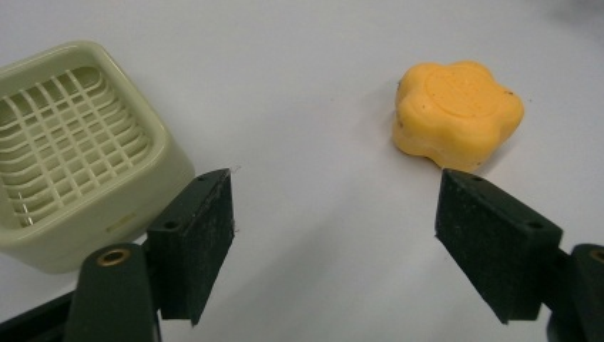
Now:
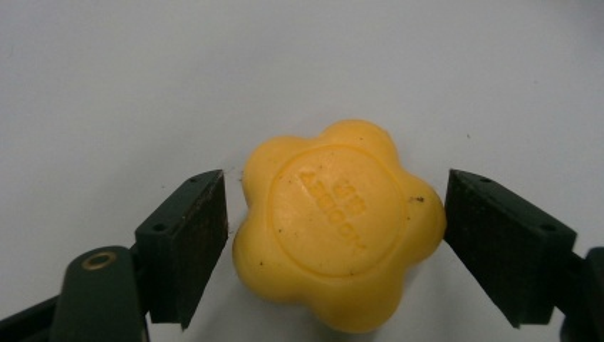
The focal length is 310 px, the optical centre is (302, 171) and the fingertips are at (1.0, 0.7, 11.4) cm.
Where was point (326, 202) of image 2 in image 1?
[457, 87]
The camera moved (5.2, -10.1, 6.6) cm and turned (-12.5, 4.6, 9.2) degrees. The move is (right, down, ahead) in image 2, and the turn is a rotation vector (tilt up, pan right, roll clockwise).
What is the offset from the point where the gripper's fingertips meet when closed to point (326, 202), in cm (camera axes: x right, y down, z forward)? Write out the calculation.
Same point in image 1: (457, 87)
Lens distortion: small
Corrected for the turn = (457, 87) rotated by (12.5, -4.6, -9.2) degrees = (419, -11)
Shift in y = -11 - 202 = -213 px
Pixels from centre = -11 - 171 = -182 px
Depth = (focal length * move down - pixels from centre * move ahead) / shift = (310 * (-10.1) - (-182) * 6.6) / (-213) = (-3131 - (-1201.2)) / (-213) = -1929.8 / (-213) = 9.1 cm
Right of the camera = (x - centre x) * depth / focal length = (326 - 302) * 9.1 / 310 = 0.7 cm
Down from the camera = (y - centre y) * depth / focal length = (202 - 171) * 9.1 / 310 = 0.9 cm
Offset = (right, down, depth) - fingertips = (0.7, 0.9, 9.1) - (1.0, 0.7, 11.4) = (-0.3, 0.2, -2.3) cm
Between the fingers? yes
